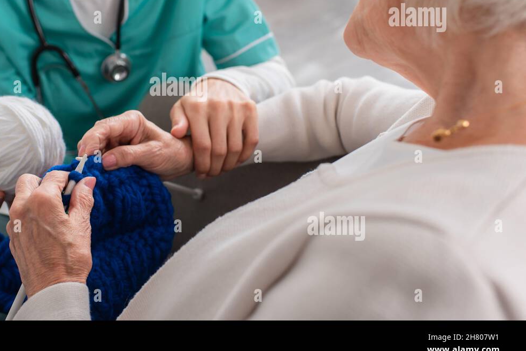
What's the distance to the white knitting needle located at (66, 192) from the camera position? 38.8 inches
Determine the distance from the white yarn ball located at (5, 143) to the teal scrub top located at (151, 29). 14.4 inches
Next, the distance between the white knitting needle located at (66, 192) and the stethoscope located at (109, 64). 14.0 inches
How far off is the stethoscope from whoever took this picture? 51.6 inches
